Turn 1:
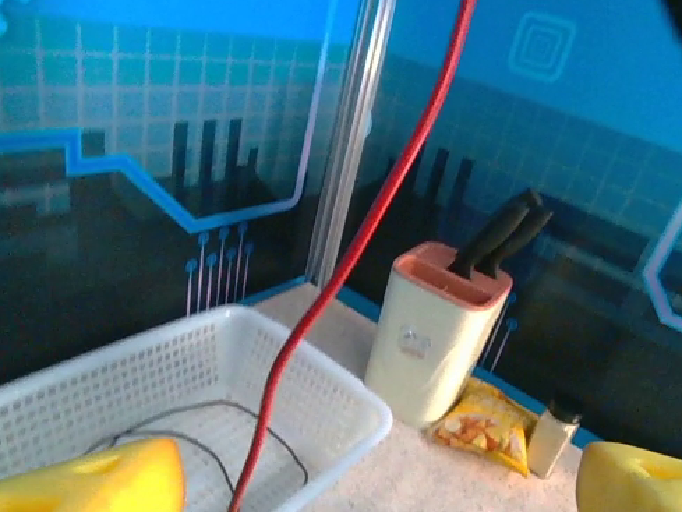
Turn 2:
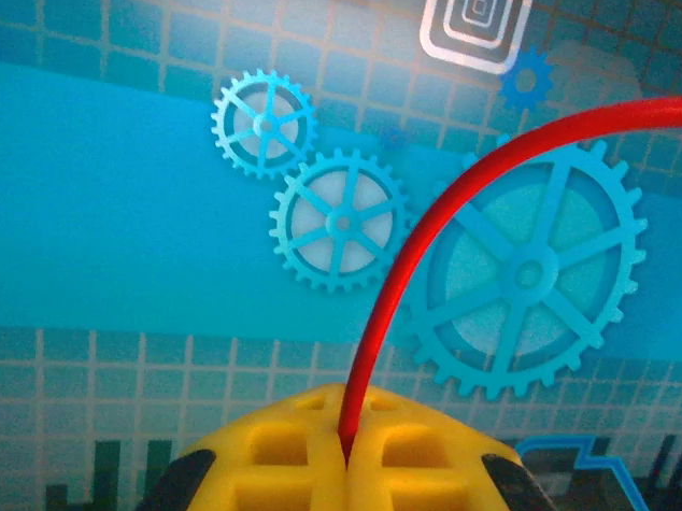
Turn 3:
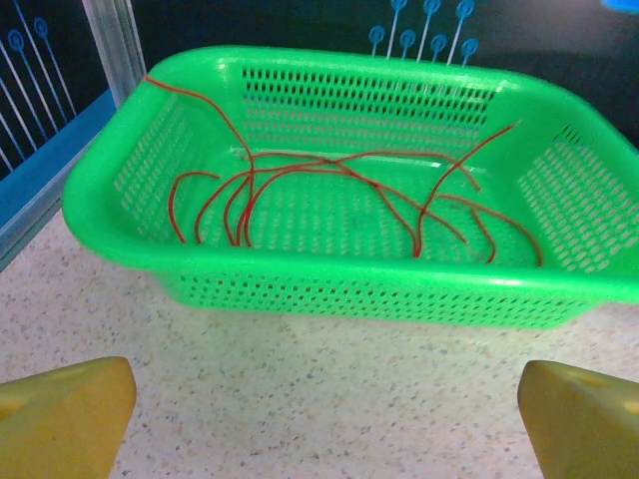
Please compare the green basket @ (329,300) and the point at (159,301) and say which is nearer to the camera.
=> That's the green basket @ (329,300).
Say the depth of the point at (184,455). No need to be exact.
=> 210 mm or so.
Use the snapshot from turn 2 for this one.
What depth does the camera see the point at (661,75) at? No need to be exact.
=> Depth: 390 mm.
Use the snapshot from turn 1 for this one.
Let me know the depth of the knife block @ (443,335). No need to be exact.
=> It's about 633 mm away.
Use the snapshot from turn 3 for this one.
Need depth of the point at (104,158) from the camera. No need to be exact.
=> Approximately 234 mm.
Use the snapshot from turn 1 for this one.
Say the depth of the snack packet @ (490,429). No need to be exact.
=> 667 mm.
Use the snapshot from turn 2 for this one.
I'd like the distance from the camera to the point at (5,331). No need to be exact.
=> Maybe 320 mm.
